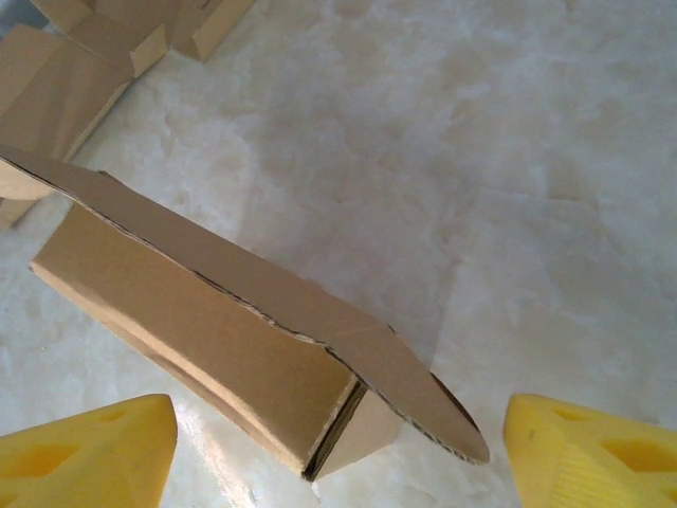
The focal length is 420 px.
is the point at 85,315 nearer to camera compared to the point at 635,118
Reply YES or NO. NO
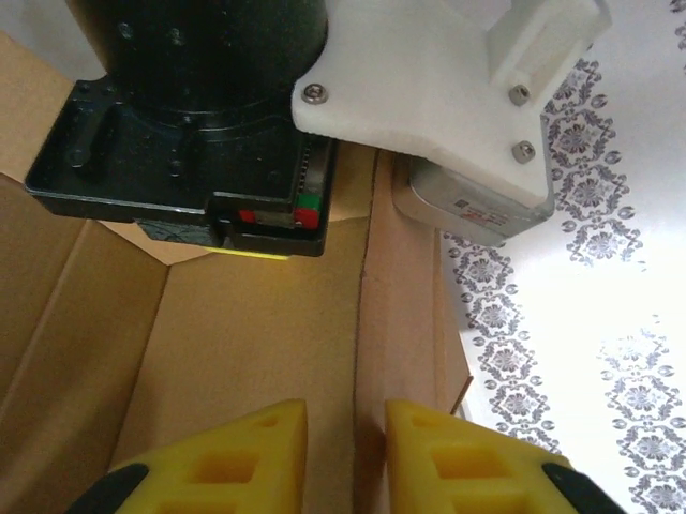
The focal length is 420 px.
is the point at 656,218 nearer to camera compared to the point at 182,65
Reply YES or NO. NO
